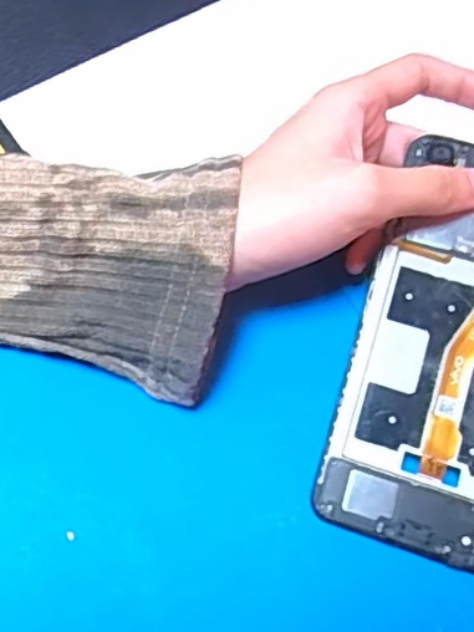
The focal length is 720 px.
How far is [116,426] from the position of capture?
275 millimetres

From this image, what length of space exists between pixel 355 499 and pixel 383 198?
0.342 ft

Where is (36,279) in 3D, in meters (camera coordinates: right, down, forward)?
(-0.077, -0.014, 0.266)

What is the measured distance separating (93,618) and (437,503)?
124mm

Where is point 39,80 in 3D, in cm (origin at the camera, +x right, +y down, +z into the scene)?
(-9.9, -11.7, 34.3)

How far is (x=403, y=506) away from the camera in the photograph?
0.847ft

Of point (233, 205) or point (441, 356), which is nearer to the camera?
point (233, 205)

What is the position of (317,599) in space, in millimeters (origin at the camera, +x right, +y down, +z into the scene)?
(26, 96, 254)

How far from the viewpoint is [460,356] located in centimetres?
27.1

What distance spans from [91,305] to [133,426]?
50mm

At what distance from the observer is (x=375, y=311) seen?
27.4cm

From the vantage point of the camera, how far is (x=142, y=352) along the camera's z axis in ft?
0.846

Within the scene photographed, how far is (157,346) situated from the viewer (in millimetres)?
254

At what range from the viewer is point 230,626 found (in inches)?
9.87

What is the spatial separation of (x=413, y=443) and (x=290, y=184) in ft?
0.335

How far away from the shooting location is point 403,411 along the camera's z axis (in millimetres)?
269

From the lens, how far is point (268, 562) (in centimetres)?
25.8

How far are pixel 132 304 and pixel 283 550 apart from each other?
0.101 metres

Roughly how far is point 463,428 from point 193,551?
0.105 m
